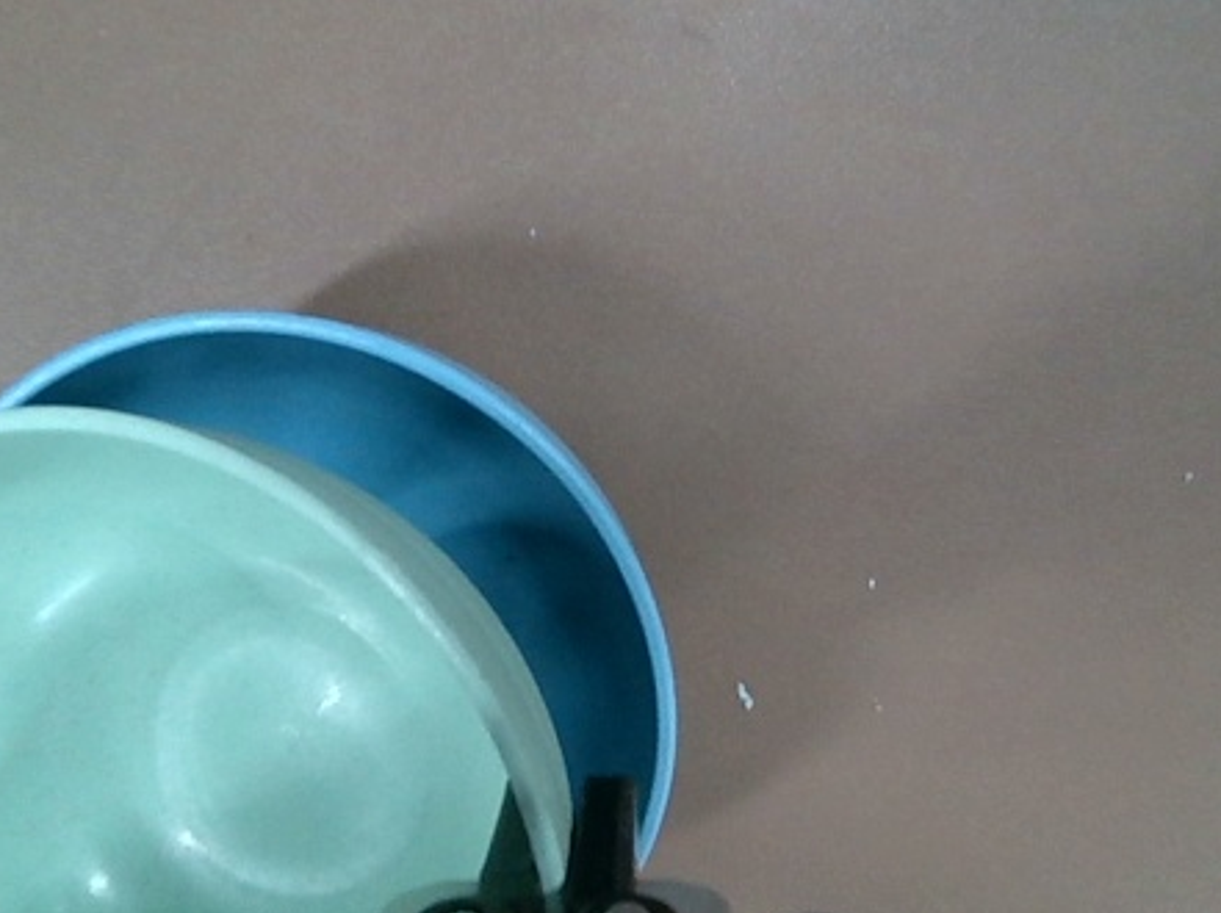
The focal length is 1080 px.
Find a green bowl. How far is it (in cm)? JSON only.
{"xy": [112, 720], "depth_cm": 18.4}
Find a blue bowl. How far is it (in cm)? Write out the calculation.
Position in the image: (474, 477)
Edge pixels: (139, 324), (674, 694)
Apparent size = √((674 - 139)² + (694 - 324)²) = 650 px
Real size ≈ 11.7 cm
Distance = focal length × real size / apparent size = 1080 × 11.7 / 650 = 19.4 cm
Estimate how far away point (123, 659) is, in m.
0.182
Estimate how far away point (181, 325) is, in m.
0.186
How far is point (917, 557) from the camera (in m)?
0.224
